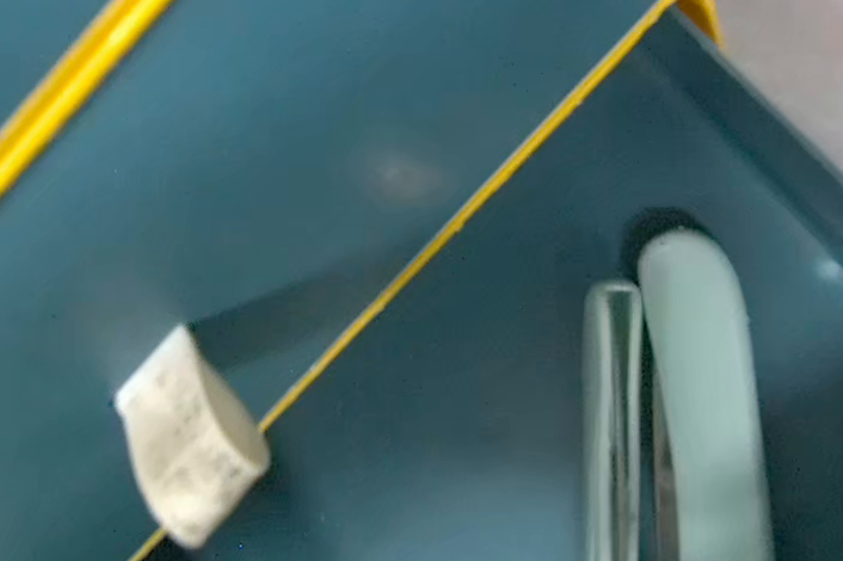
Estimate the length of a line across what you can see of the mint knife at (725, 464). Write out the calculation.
Actual size ≈ 2.0 cm
Edge pixels: (672, 470), (764, 460)
Apparent size = √((764 - 672)² + (470 - 460)²) = 93 px
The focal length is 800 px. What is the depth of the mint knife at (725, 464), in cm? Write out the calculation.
Depth = focal length · actual size / apparent size = 800 · 2.0 / 93 = 17.2 cm
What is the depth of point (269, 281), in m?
0.109
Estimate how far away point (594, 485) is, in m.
0.188
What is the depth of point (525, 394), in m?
0.204
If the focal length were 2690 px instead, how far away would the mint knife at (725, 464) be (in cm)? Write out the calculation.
Depth = focal length · actual size / apparent size = 2690 · 2.0 / 93 = 57.8 cm
